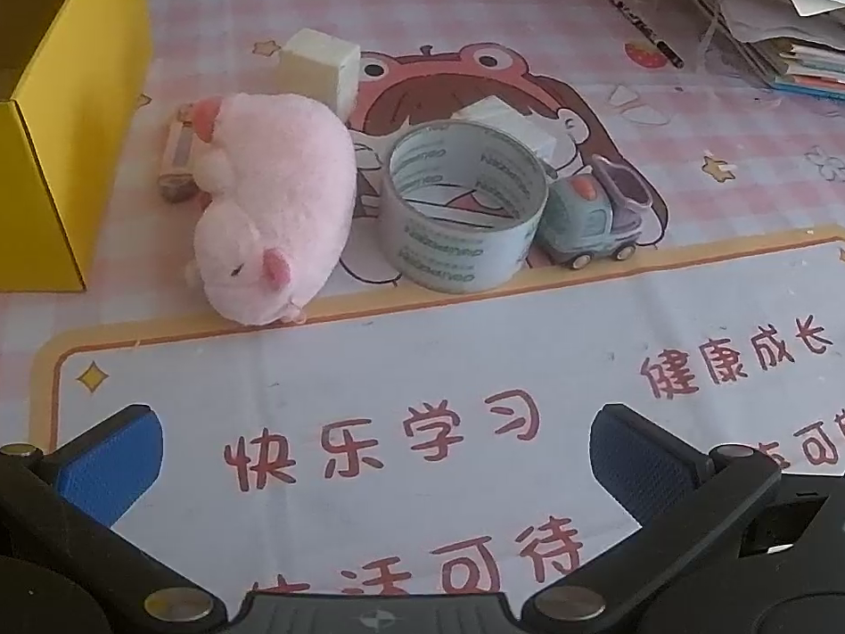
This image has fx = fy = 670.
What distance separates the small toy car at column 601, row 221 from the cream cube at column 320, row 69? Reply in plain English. Measured in 3D, the distance from the small toy car at column 601, row 221 to the cream cube at column 320, row 69 is 0.17 meters.
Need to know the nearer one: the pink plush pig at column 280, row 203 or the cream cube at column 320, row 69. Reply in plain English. Looking at the pink plush pig at column 280, row 203 and the cream cube at column 320, row 69, what sits nearer the lens is the pink plush pig.
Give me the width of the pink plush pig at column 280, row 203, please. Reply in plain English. The pink plush pig at column 280, row 203 is roughly 0.06 meters across.
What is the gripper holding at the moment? The gripper is open and isn't holding anything.
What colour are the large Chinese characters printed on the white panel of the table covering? Red
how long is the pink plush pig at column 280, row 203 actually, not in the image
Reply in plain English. The estimated length of the pink plush pig at column 280, row 203 is 0.10 meters.
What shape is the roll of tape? A hollow ring
